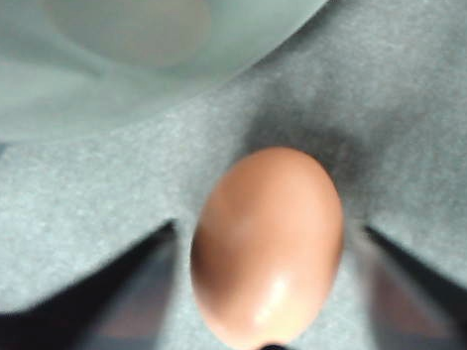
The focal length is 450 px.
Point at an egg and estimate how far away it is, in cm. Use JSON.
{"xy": [266, 249], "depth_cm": 11.2}
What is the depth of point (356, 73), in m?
0.144
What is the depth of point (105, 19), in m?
0.081
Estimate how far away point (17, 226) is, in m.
0.166
